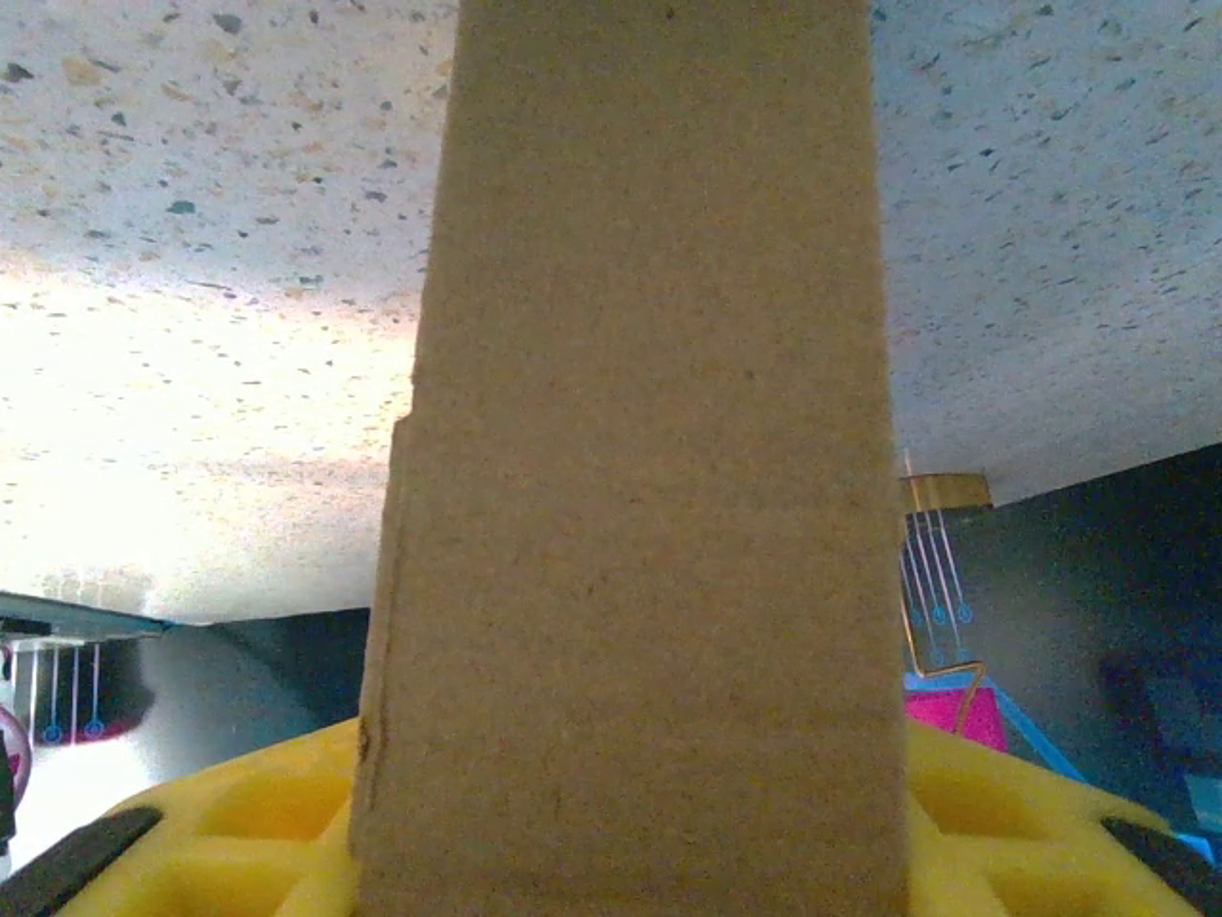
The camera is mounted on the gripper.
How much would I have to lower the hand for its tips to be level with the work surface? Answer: 8.3 cm.
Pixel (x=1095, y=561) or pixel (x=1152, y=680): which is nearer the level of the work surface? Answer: Pixel (x=1095, y=561).
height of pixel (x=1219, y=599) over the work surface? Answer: 9.3 cm.
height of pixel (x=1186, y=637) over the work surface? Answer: 11.5 cm.
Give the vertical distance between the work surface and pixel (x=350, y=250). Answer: 0.0 cm.
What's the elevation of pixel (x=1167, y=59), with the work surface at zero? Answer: 0.0 cm.
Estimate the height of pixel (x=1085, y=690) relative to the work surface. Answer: 15.1 cm.
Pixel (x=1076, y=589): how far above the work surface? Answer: 7.6 cm.
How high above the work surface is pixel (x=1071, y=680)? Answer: 14.4 cm.
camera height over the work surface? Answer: 7.2 cm.
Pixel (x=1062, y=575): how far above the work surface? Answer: 6.4 cm.
